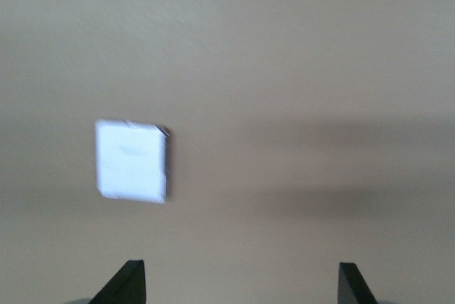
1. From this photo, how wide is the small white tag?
Roughly 8.0 cm
